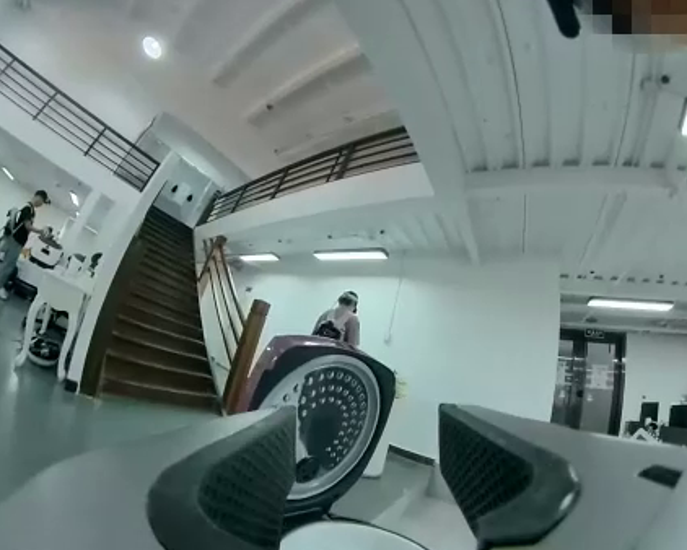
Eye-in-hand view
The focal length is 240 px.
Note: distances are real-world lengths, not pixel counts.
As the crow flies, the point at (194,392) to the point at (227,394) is 0.332 metres.
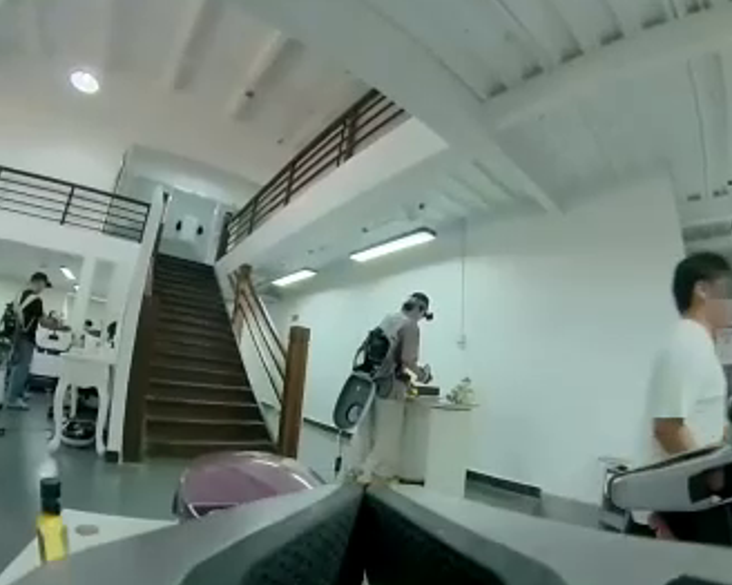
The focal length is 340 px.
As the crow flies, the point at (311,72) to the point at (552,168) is 5.263 metres.
